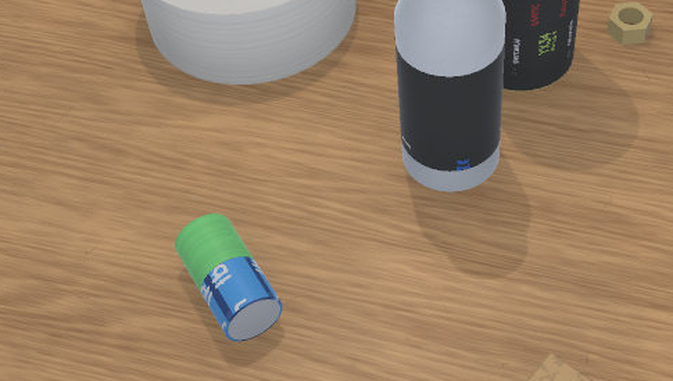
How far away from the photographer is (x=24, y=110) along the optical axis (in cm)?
56.0

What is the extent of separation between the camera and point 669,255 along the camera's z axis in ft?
1.56

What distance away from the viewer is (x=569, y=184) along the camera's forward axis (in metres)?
0.50

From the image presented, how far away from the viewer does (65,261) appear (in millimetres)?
502

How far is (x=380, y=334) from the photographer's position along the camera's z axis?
466 mm

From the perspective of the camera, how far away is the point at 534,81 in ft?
1.74

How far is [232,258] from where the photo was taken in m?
0.46

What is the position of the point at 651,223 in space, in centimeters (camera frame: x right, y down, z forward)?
(13.8, 1.5, 48.7)

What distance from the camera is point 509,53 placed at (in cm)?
51.5
